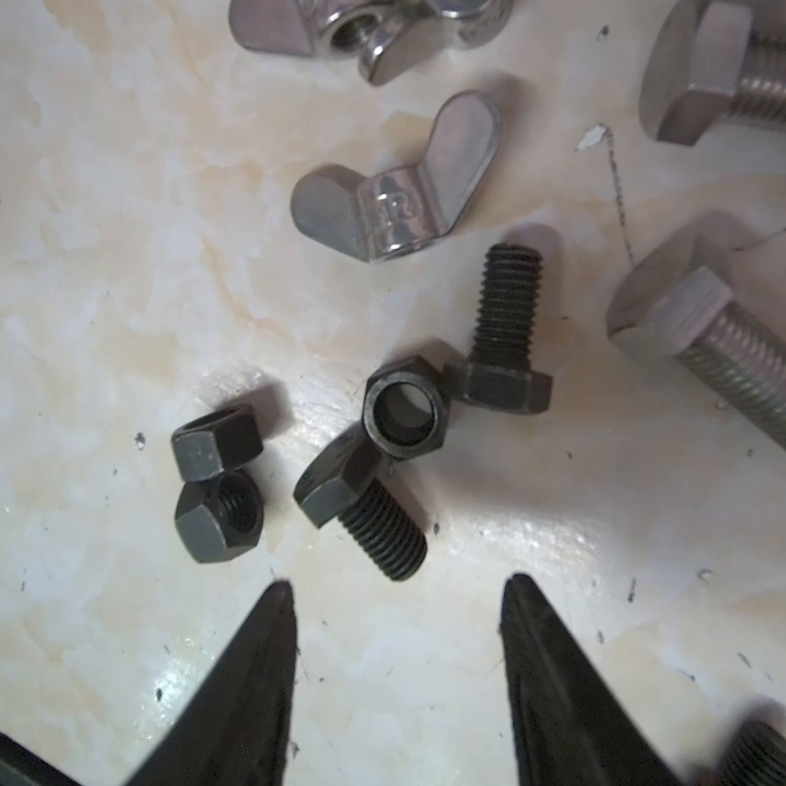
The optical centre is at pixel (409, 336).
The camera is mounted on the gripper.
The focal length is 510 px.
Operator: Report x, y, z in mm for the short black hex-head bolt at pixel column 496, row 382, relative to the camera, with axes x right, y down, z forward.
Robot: 19, 11, 107
